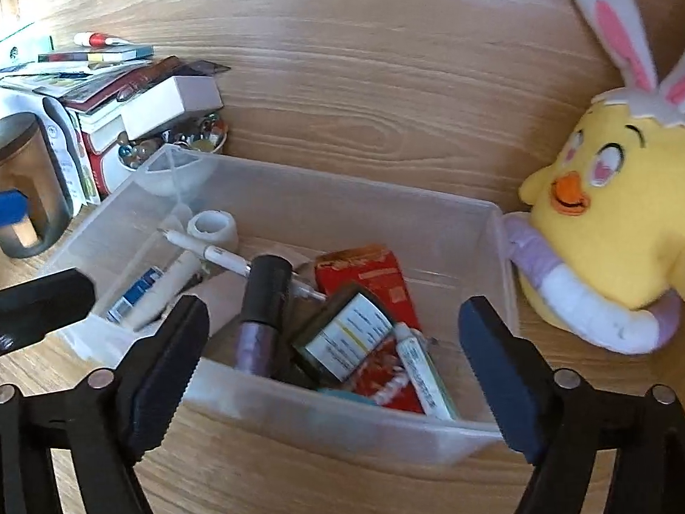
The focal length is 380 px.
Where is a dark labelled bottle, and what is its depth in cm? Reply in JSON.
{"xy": [342, 337], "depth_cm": 18.5}
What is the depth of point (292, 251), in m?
0.29
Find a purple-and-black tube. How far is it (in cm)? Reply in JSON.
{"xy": [261, 319], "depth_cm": 19.4}
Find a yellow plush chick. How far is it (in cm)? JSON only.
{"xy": [624, 215], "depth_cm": 16.6}
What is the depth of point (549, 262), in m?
0.19
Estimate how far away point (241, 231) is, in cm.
30.6
